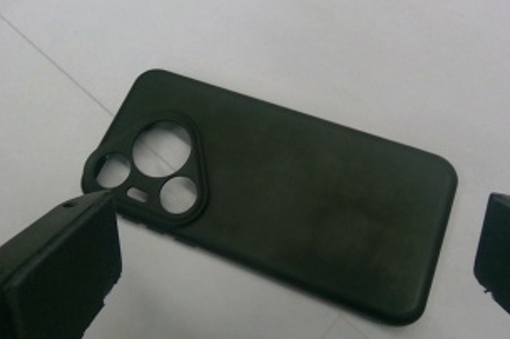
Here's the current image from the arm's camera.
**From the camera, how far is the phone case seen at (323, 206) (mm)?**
161

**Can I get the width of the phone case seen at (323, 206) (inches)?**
3.0

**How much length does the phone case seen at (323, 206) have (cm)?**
16.3

